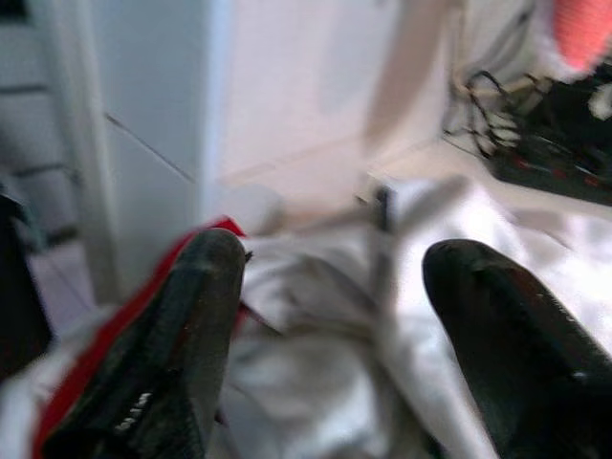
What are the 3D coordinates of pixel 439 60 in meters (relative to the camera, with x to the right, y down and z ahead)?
(0.129, -0.153, 0.359)

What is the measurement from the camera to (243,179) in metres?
0.253

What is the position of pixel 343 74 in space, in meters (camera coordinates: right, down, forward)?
(0.029, -0.104, 0.266)

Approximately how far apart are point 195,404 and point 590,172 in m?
0.534

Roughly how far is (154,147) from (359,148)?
177 mm

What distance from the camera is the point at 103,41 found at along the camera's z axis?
0.223 metres

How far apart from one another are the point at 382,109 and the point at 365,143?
0.107 feet

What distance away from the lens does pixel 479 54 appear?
0.405m

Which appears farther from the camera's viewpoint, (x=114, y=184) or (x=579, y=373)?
(x=114, y=184)

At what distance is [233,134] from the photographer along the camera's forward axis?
0.224m

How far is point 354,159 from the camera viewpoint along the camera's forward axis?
34.6 centimetres

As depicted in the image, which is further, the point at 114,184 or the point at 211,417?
the point at 114,184

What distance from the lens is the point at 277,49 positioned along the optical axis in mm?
211

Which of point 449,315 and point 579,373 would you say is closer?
point 579,373

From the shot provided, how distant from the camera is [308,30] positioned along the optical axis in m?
0.220

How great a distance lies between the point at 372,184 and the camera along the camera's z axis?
1.312 ft

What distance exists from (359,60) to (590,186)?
1.123 ft

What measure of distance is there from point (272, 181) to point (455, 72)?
252 mm

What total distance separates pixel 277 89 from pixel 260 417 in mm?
177

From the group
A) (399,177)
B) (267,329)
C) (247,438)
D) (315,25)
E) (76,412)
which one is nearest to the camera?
(76,412)

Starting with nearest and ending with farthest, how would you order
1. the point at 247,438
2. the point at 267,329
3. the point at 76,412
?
1. the point at 76,412
2. the point at 247,438
3. the point at 267,329

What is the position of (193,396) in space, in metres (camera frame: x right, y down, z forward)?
(-0.018, 0.028, 0.064)

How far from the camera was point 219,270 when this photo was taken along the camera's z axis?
8.0cm
